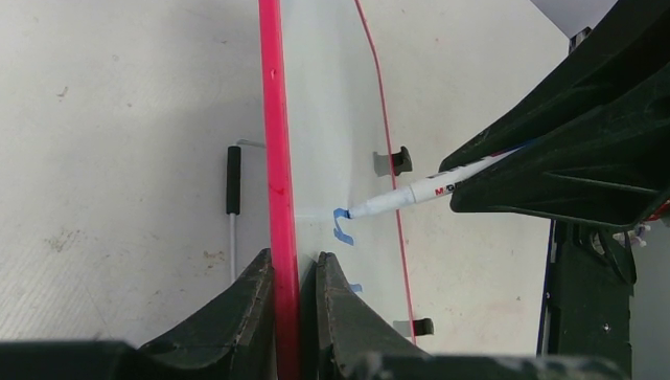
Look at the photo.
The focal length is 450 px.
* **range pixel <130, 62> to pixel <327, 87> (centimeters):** 19.8
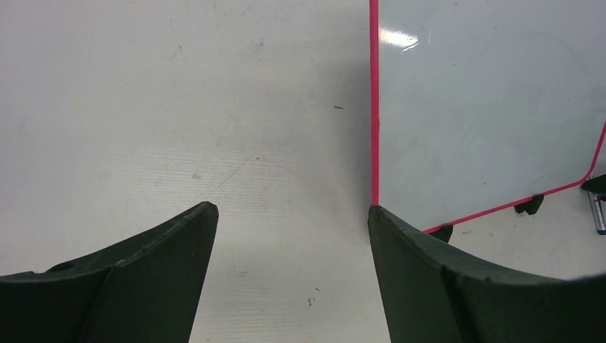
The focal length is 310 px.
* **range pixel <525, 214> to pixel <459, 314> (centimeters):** 47.6
